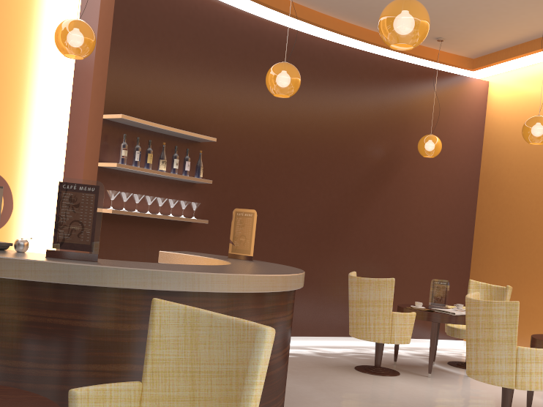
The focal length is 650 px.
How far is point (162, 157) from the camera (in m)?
6.448
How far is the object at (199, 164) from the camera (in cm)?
685.8
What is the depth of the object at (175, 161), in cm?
660.8
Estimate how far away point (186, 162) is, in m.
6.691
